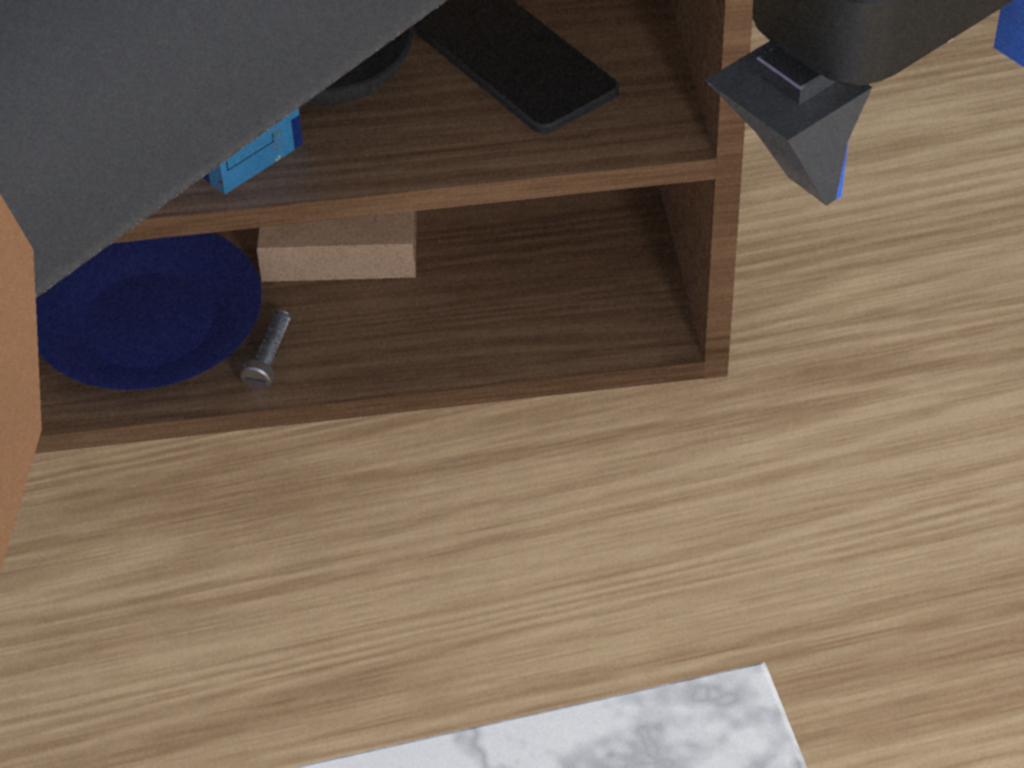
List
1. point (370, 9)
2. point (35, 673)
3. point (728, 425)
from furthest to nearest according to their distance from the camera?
point (728, 425), point (35, 673), point (370, 9)

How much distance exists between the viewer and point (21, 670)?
4.702ft

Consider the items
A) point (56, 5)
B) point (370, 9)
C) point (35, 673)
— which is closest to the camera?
point (56, 5)

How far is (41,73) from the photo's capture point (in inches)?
8.68

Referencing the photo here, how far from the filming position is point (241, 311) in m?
1.60

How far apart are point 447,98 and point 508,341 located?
201 millimetres

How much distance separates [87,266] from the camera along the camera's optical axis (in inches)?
64.60

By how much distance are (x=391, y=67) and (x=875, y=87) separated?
0.52m

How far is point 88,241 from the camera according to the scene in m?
0.24

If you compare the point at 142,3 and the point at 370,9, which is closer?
the point at 142,3

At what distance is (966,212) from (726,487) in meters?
0.34

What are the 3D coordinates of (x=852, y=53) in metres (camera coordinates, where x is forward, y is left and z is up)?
(0.544, -0.084, 0.081)

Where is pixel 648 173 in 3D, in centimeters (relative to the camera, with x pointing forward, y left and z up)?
(143.8, -8.9, 13.7)

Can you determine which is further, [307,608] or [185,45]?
[307,608]

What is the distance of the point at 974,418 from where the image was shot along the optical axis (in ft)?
5.12

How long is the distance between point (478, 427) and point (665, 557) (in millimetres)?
173

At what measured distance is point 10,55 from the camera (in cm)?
21.7

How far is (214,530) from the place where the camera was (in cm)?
150.8

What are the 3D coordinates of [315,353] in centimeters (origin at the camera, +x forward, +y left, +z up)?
(159.4, 14.1, 2.2)

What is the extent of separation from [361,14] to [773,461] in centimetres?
128.8

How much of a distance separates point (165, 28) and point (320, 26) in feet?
0.10

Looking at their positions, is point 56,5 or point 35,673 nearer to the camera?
point 56,5

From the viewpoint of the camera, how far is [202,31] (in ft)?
0.78
